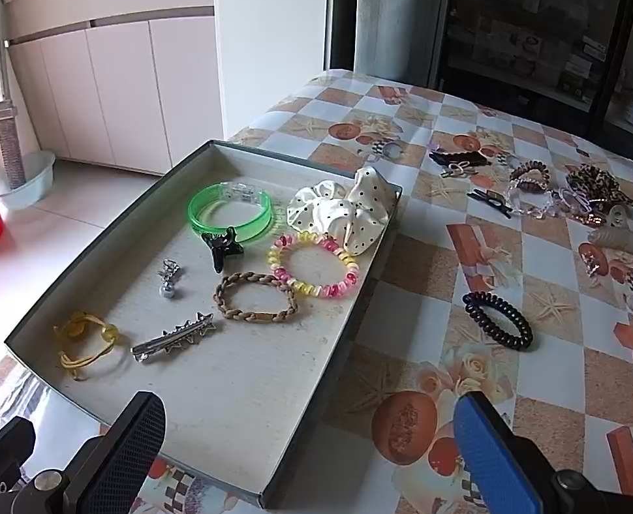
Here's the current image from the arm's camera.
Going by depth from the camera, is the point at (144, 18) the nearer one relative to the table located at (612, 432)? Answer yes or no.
No.
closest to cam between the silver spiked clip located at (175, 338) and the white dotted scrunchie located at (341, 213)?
The silver spiked clip.
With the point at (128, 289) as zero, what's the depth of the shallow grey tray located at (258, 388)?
-4.9 centimetres.
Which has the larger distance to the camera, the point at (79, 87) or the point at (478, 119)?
The point at (79, 87).
